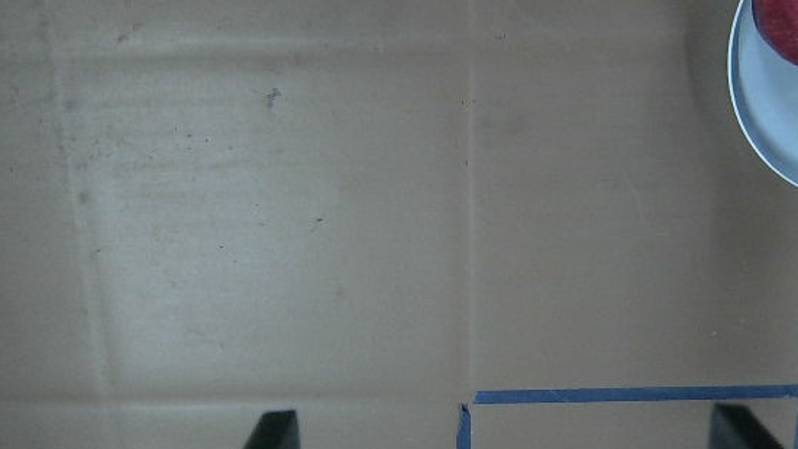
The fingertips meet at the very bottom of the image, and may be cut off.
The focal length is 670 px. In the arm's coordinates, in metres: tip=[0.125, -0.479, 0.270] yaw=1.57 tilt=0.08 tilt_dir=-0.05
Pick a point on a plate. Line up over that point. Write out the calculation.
Plate: at (771, 90)
Going straight down, the gripper lands at: (472, 198)
Offset right in the picture ≈ 0.182 m
Offset up in the picture ≈ 0.066 m
Picture right, in the arm's axes = (cos(yaw), sin(yaw)) = (cos(1.57), sin(1.57)) = (0.001, 1.000)
Picture up, in the arm's axes = (-sin(yaw), cos(yaw)) = (-1.000, 0.001)
Move = offset right * picture right + offset up * picture up = 0.182 * (0.001, 1.000) + 0.066 * (-1.000, 0.001) = (-0.066, 0.182) m
Goal = tip + move = (0.125, -0.479) + (-0.066, 0.182) = (0.059, -0.297) m
Length of the move = sqrt((-0.066)^2 + 0.182^2) = 0.194 m
Lined up before moving (within 0.02 m)? 0.194 >= 0.02, so no
